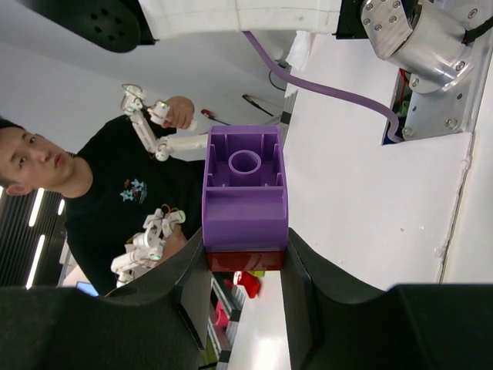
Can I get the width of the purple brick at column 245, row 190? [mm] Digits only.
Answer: 31
